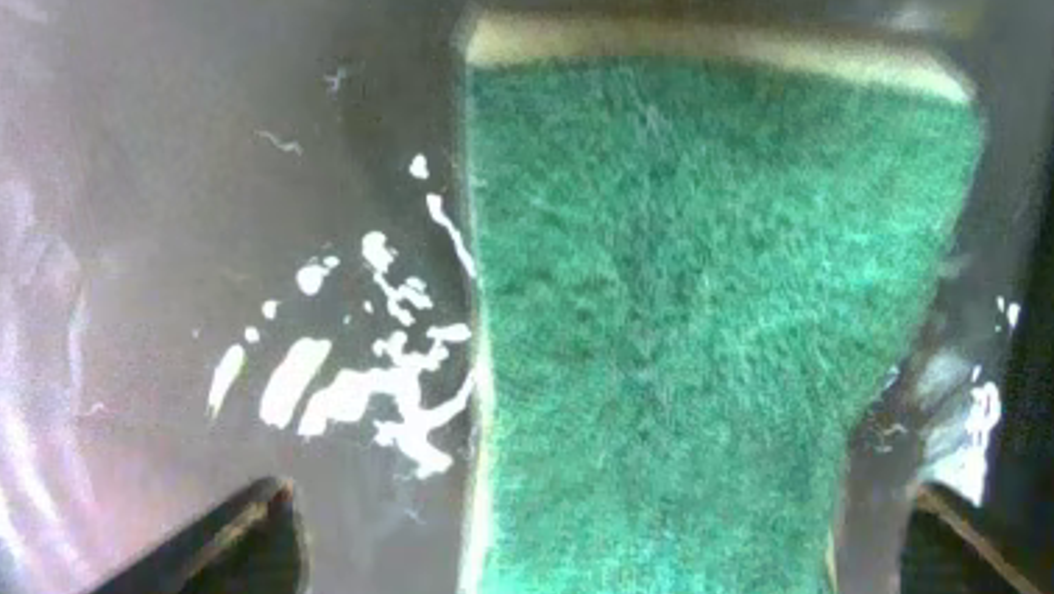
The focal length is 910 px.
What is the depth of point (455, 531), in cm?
15.8
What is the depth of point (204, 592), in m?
0.073
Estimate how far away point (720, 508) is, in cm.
11.7
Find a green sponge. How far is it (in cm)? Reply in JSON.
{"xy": [690, 244], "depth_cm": 10.2}
